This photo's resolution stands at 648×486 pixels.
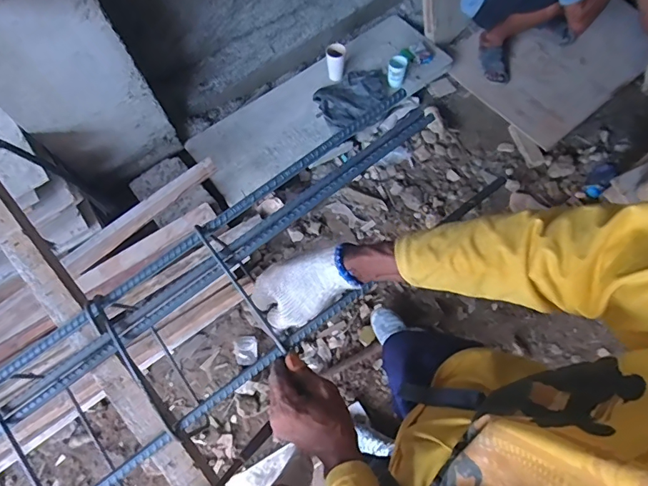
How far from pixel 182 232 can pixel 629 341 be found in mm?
1384

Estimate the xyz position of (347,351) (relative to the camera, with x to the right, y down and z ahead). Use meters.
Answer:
(0.084, 0.389, 1.582)

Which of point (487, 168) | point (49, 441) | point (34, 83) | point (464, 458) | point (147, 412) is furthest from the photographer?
point (487, 168)

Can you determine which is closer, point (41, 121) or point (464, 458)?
point (464, 458)

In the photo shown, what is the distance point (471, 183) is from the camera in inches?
73.20

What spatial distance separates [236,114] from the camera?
1762 mm

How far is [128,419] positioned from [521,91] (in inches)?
78.33

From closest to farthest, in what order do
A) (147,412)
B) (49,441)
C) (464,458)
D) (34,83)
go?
(464,458) < (147,412) < (34,83) < (49,441)

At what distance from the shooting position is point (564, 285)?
0.389 m

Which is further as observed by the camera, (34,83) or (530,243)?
(34,83)

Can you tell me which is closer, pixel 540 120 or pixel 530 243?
pixel 530 243

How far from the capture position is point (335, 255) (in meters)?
0.471

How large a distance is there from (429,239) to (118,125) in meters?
1.381

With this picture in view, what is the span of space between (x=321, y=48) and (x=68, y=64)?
1.135 meters

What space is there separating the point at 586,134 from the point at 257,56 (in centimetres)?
142.6

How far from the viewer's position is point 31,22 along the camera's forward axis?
1.072 metres

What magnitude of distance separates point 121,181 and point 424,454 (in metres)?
1.505

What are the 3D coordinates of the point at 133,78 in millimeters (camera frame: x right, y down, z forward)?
(-598, -514, 1389)

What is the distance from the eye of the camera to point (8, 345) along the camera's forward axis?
4.838 feet

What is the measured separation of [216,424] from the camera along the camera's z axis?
1493 mm

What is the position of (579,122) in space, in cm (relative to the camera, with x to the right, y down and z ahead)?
(113.2, -53.4, 196.7)

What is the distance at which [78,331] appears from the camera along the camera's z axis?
57.2 centimetres

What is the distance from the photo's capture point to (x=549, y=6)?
1612mm
